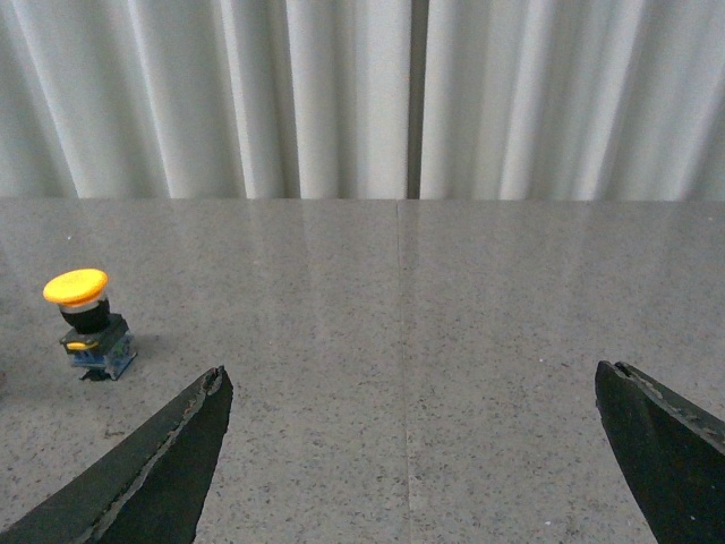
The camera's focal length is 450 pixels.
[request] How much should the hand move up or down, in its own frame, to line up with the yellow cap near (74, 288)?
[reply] 8.7 cm down
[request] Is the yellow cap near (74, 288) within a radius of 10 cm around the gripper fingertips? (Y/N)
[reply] N
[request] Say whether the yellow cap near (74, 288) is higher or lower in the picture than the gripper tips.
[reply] higher
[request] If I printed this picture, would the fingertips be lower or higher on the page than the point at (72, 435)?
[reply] higher
